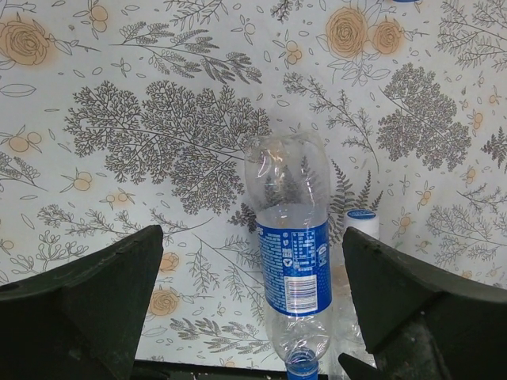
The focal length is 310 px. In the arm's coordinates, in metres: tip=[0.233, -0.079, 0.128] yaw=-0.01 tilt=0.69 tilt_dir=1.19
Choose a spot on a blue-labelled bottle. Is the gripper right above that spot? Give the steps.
Blue-labelled bottle: pixel (286, 166)
Where the gripper would land: (211, 184)
Offset right in the image ≈ 0.067 m
Offset up in the image ≈ 0.013 m
Image right, in the arm's axes = (cos(yaw), sin(yaw)) = (cos(-0.01), sin(-0.01)) = (1.000, -0.010)
Image up, in the arm's axes = (-sin(yaw), cos(yaw)) = (0.010, 1.000)
Move = offset right * image right + offset up * image up = 0.067 * (1.000, -0.010) + 0.013 * (0.010, 1.000) = (0.067, 0.012) m
Target = tip + move = (0.233, -0.079) + (0.067, 0.012) = (0.300, -0.067) m
Distance to move = sqrt(0.067^2 + 0.012^2) = 0.068 m
Lined up (within 0.02 m)? 0.068 >= 0.02, so no
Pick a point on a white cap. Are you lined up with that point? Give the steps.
White cap: pixel (365, 221)
Where the gripper would land: (211, 184)
Offset right in the image ≈ 0.122 m
Offset up in the image ≈ -0.029 m
Image right, in the arm's axes = (cos(yaw), sin(yaw)) = (cos(-0.01), sin(-0.01)) = (1.000, -0.010)
Image up, in the arm's axes = (-sin(yaw), cos(yaw)) = (0.010, 1.000)
Move = offset right * image right + offset up * image up = 0.122 * (1.000, -0.010) + (-0.029) * (0.010, 1.000) = (0.122, -0.030) m
Target = tip + move = (0.233, -0.079) + (0.122, -0.030) = (0.355, -0.109) m
Distance to move = sqrt(0.122^2 + (-0.030)^2) = 0.126 m
Lined up (within 0.02 m)? 0.126 >= 0.02, so no
